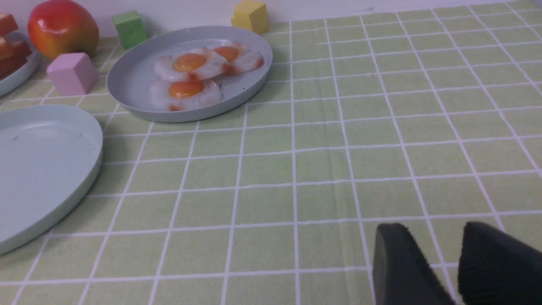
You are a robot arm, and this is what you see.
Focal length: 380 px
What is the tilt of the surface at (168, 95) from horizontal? around 6 deg
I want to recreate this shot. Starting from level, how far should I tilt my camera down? around 42 deg
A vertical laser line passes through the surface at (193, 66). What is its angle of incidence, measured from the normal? around 7 deg
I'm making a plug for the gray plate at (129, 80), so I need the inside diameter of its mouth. around 18.0cm
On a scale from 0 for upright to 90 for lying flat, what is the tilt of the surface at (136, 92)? around 85 deg
